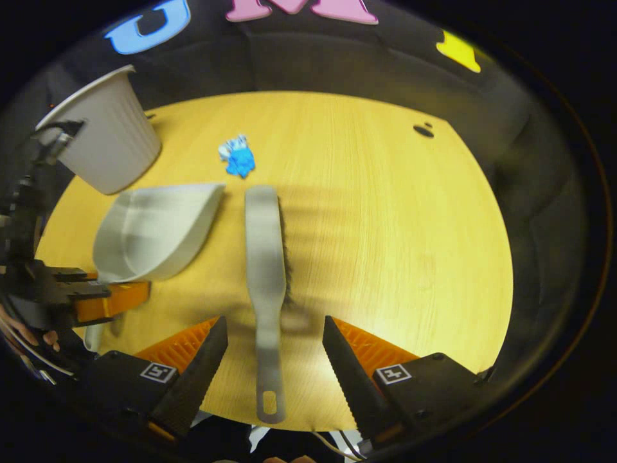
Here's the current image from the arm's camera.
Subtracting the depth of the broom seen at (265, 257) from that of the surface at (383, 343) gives -2.4 inches.
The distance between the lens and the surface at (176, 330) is 6.2 inches.
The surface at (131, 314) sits 6.1 inches from the camera.
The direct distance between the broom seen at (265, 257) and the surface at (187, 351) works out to 3.9 inches.
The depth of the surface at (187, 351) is 3.1 inches.
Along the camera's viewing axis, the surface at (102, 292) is 3.5 inches out.
